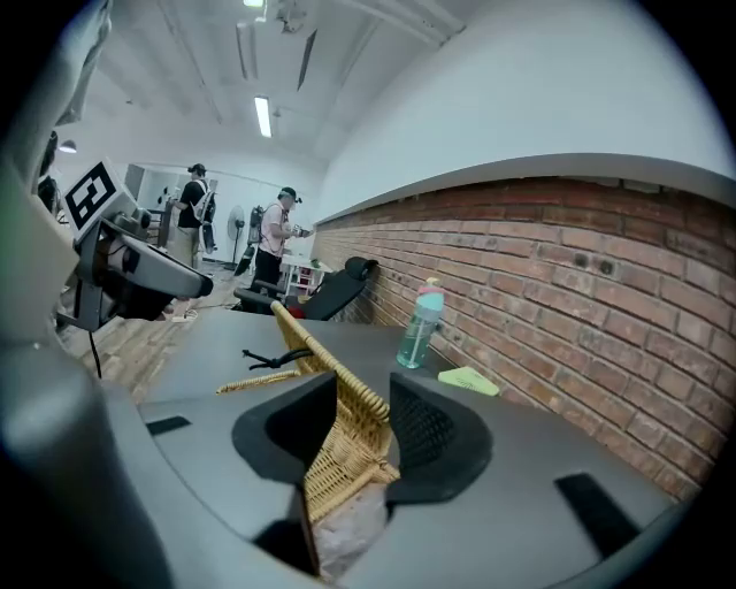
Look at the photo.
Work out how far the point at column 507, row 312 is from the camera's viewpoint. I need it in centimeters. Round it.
44 centimeters
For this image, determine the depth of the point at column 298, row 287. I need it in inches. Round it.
85 inches
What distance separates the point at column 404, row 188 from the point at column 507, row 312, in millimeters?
739 millimeters
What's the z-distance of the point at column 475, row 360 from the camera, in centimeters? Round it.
50 centimeters
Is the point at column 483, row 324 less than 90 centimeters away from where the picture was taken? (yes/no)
yes
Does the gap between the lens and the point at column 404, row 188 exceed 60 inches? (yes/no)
no
